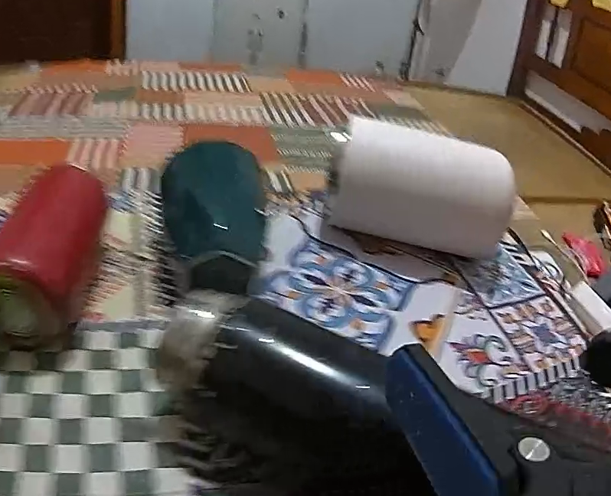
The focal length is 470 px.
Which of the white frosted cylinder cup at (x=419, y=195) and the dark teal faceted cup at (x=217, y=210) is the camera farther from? It's the white frosted cylinder cup.
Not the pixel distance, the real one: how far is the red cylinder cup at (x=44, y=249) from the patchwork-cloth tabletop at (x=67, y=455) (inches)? They're about 4.1 in apart.
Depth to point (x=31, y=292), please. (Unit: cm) It's roughly 19.1 cm from the lens.
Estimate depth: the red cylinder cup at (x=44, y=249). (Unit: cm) Approximately 20.8 cm.
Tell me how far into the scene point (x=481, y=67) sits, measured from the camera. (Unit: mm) Around 1895 mm.
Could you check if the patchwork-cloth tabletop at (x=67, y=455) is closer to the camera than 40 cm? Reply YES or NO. YES
